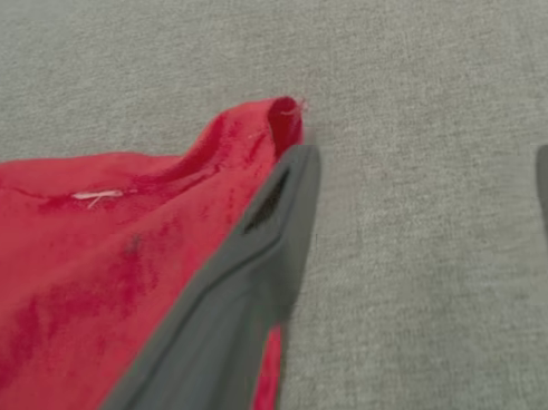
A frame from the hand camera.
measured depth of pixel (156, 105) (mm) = 243
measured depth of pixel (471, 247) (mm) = 155
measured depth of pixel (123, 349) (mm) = 183
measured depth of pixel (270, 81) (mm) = 225
